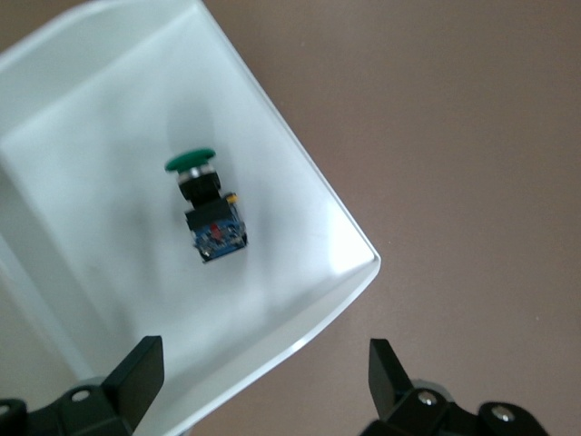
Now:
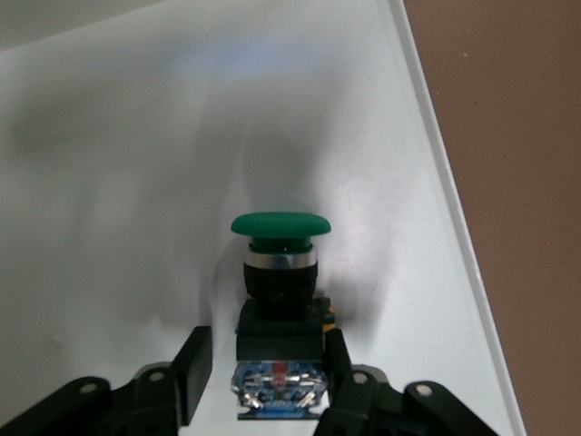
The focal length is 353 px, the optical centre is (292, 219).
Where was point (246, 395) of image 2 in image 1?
[195, 250]
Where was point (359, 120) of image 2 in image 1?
[225, 95]
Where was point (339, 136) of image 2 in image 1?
[217, 107]
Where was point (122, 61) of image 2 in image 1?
[90, 104]
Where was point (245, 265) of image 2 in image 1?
[179, 186]
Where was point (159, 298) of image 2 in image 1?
[144, 227]
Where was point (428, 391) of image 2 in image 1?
on the gripper
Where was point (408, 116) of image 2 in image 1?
[251, 84]
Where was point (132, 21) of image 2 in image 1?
[89, 81]
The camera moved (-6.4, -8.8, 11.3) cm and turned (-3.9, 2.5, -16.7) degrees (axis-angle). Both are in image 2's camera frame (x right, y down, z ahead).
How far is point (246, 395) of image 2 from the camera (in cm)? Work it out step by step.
Match in image 1: (195, 250)
Lens distortion: small
With the camera's turn undone = (195, 250) rotated by (3.9, -2.5, 16.7) degrees = (177, 195)
Parallax in y = 195 − 395 = -200 px
Pixels from centre = 195 − 219 = -24 px
Depth = (focal length × move down − pixels from centre × move ahead) ÷ parallax = (353 × (-8.8) − (-24) × 11.3) ÷ (-200) = (-3106.4 − (-271.2)) ÷ (-200) = -2835.2 ÷ (-200) = 14.2 cm
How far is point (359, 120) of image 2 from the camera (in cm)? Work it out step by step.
Match in image 1: (225, 95)
Lens distortion: small
With the camera's turn undone = (225, 95) rotated by (3.9, -2.5, 16.7) degrees = (251, 50)
Parallax in x = 251 − 359 = -108 px
Pixels from centre = 251 − 292 = -41 px
Depth = (focal length × move right − pixels from centre × move ahead) ÷ parallax = (353 × (-6.4) − (-41) × 11.3) ÷ (-108) = (-2259.2 − (-463.3)) ÷ (-108) = -1795.9 ÷ (-108) = 16.6 cm
